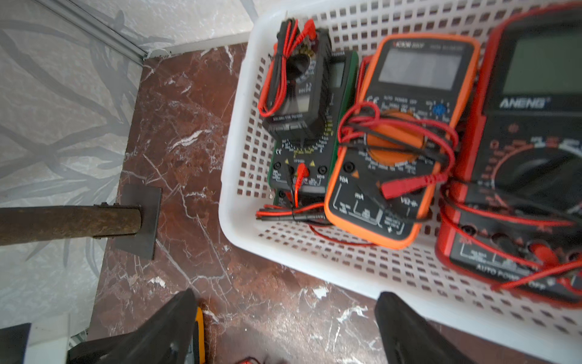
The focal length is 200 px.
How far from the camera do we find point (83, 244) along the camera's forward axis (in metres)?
0.531

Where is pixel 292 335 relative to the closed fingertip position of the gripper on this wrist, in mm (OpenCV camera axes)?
(12, 154, 200)

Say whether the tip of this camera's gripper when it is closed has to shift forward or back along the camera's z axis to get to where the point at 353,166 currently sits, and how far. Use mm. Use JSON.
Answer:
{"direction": "forward", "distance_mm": 82}

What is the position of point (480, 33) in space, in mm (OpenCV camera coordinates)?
(195, -137, 202)

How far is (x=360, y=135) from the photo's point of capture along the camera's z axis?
177mm

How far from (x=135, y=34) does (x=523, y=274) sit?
0.753 meters

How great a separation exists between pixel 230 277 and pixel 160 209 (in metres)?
0.222

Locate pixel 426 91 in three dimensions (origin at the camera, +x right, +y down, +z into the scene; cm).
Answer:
(11.8, -7.0, 16.8)

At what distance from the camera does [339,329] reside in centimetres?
27.0

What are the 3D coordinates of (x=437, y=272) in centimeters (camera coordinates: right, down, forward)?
(13.8, 7.5, 18.3)

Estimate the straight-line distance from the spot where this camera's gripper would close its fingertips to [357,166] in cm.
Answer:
12.0

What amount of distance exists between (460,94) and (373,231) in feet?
0.391

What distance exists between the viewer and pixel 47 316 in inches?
19.38

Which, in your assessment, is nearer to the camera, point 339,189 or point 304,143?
point 339,189

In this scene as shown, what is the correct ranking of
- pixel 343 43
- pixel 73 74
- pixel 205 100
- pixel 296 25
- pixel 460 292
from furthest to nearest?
pixel 73 74 → pixel 205 100 → pixel 343 43 → pixel 296 25 → pixel 460 292

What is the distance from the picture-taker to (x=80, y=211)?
366 millimetres

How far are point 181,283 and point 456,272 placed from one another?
42.6 cm

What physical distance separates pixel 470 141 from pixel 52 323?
869 millimetres

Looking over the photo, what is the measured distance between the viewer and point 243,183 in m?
0.254

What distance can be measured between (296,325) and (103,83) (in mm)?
677

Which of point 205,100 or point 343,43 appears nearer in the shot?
point 343,43

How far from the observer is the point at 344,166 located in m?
0.180

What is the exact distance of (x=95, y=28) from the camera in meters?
0.472

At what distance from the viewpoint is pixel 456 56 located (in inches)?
6.51

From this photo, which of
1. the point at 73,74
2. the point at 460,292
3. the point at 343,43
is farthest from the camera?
the point at 73,74

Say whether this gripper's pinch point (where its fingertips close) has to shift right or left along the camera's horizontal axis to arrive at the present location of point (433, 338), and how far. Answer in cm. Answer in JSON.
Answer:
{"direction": "right", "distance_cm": 4.7}

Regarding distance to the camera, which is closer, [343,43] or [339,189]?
[339,189]
